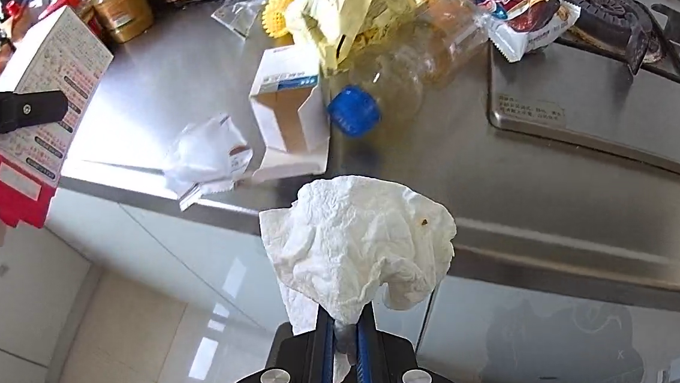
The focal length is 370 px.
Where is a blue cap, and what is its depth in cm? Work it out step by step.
Location: (354, 111)
Edge pixels: (337, 94), (372, 130)
Span in pixels = √((372 − 337)² + (130 − 94)²) = 50 px
Real span ≈ 3.1 cm
Distance from the camera = focal length × real span ÷ span in pixels = 370 × 3.1 ÷ 50 = 22.9 cm
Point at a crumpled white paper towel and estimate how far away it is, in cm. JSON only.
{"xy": [359, 244], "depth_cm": 11.0}
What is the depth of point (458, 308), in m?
0.361
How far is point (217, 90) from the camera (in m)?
0.313
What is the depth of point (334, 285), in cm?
10.4
